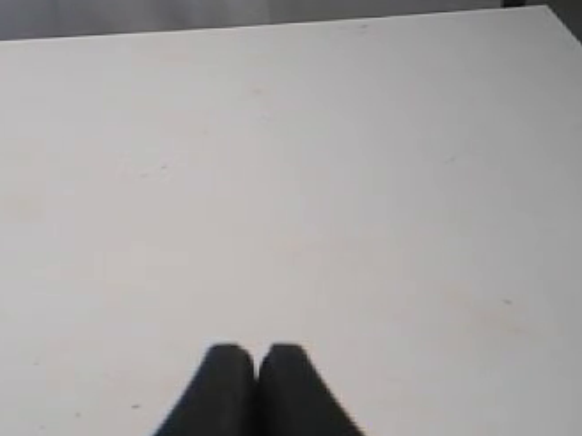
what depth is pixel (x=0, y=300) at around 406 millimetres
I need the actual distance from pixel (x=364, y=13) to pixel (x=565, y=247), not the on-screen one. around 558 millimetres
Depth-wise, which is further back, pixel (x=432, y=337) or pixel (x=185, y=424)? pixel (x=432, y=337)
